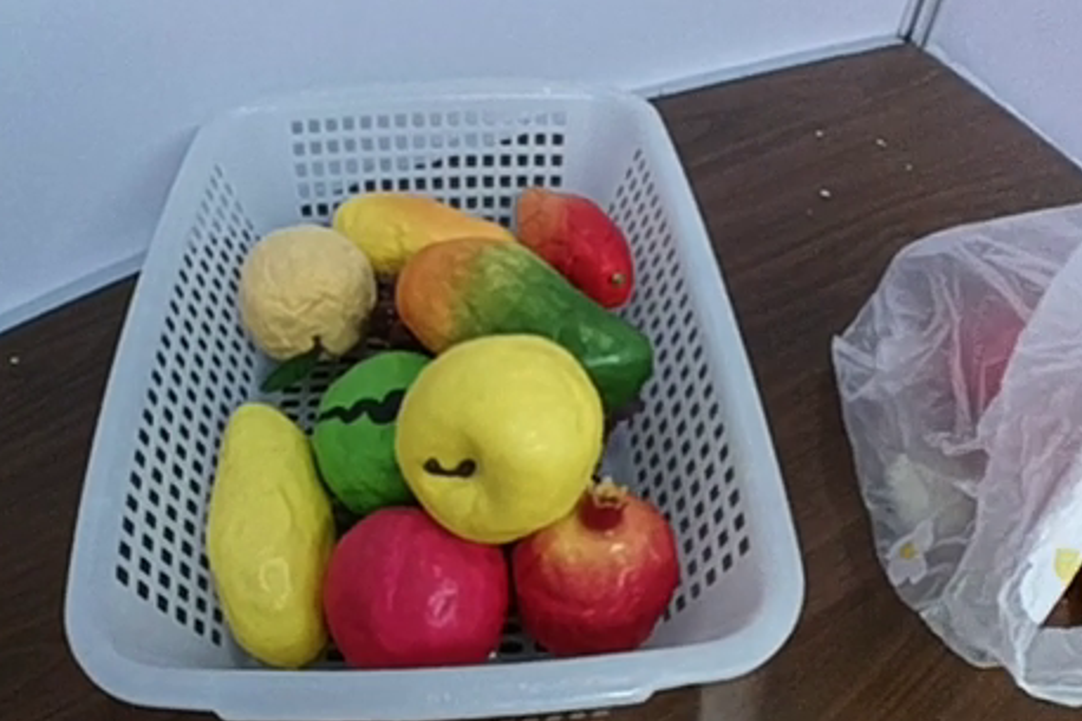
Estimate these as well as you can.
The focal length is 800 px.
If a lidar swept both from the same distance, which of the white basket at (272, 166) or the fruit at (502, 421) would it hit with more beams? the white basket
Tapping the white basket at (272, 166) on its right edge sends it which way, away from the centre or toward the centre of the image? away from the centre
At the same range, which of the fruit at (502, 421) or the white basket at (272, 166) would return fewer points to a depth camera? the fruit
